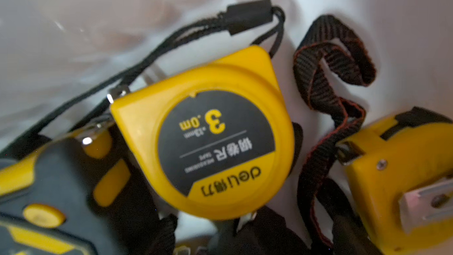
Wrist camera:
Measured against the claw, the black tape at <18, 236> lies left.
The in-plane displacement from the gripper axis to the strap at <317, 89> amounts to 2.8 cm to the right and 4.8 cm up.
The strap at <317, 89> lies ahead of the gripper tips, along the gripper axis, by 3.2 cm.
